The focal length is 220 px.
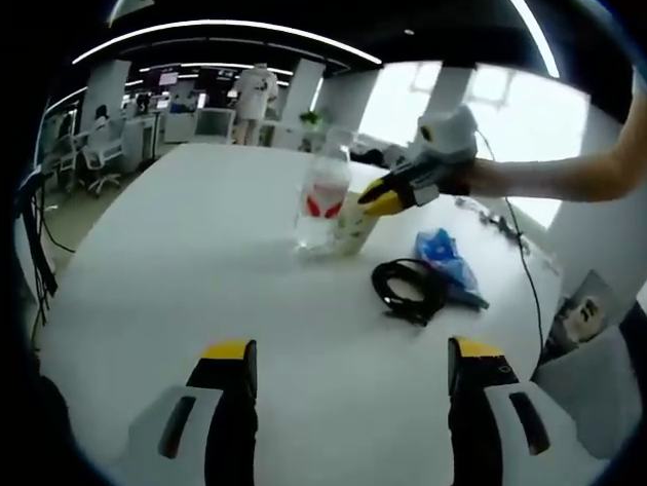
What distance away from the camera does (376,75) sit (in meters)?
3.530

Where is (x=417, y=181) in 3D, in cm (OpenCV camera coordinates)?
(12.3, -8.3, 26.3)

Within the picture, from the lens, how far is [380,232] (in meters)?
0.440

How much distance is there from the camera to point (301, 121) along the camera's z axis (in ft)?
10.807

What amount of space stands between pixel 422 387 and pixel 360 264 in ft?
0.654

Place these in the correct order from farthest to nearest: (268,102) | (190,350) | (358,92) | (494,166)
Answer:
1. (358,92)
2. (268,102)
3. (494,166)
4. (190,350)

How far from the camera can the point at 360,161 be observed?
269.5 cm

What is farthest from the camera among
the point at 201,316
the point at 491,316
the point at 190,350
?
the point at 491,316

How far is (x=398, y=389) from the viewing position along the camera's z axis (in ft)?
0.529

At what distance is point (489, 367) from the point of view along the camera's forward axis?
0.208ft

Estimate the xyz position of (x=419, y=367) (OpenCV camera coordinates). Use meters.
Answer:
(0.098, 0.131, 0.186)

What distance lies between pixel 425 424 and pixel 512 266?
2.186 ft

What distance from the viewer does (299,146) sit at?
306.7 cm

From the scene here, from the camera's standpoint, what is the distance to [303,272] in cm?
28.0

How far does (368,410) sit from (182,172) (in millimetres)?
643

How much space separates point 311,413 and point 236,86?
9.039 feet

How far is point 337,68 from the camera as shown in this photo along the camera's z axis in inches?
175.26

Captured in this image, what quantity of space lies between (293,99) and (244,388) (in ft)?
18.822

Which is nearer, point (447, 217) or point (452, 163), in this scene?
point (452, 163)

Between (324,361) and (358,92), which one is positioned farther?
(358,92)

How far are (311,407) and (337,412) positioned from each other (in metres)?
0.021

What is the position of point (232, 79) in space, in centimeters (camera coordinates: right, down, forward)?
(-134.8, -228.4, 223.5)

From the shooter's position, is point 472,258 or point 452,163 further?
point 472,258
